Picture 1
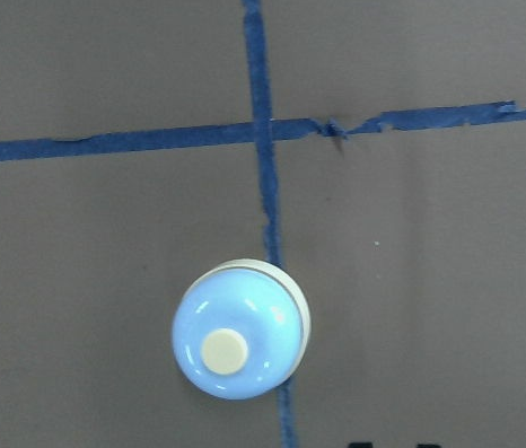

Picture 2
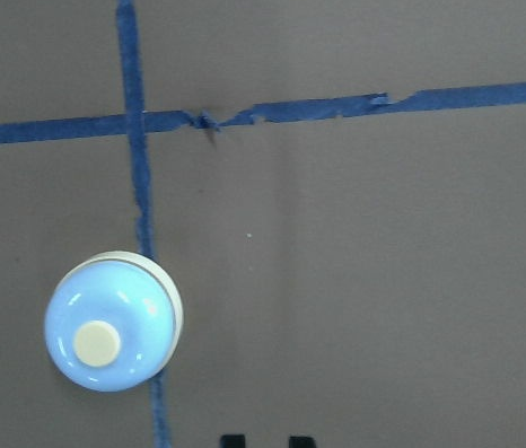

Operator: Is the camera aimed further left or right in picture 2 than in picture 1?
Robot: Right.
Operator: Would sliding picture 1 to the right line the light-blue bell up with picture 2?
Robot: No.
